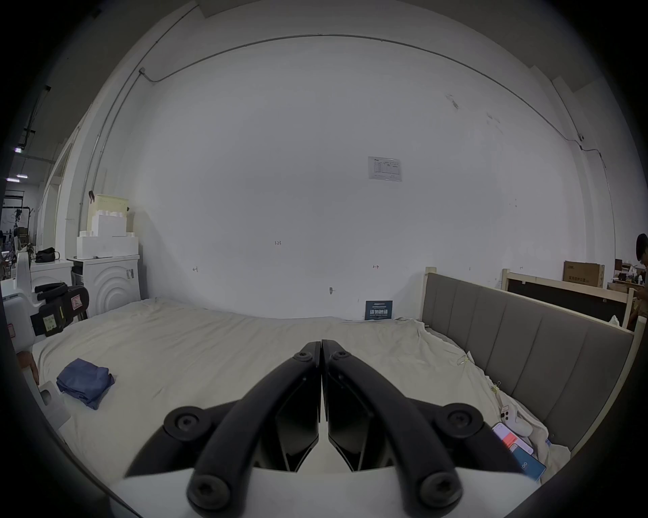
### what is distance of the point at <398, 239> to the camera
roughly 114.1 cm

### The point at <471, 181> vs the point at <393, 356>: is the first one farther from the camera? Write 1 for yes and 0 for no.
1

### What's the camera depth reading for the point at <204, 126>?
roughly 112.9 cm

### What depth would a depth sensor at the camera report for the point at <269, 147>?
roughly 112.9 cm

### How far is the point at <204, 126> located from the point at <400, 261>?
roughly 185.7 cm

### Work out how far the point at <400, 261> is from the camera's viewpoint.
roughly 114.9 cm

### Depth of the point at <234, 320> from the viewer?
roughly 99.7 cm

